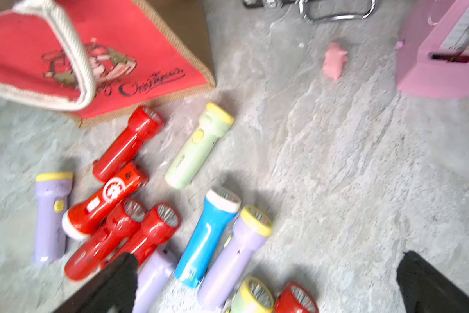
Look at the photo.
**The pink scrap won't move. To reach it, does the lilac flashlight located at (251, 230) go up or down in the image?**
up

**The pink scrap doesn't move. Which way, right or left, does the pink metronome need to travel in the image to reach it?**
left

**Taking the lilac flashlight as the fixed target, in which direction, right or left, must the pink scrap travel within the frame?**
left

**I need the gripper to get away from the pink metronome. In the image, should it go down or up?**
down

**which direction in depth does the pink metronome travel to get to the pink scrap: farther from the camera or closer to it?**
farther

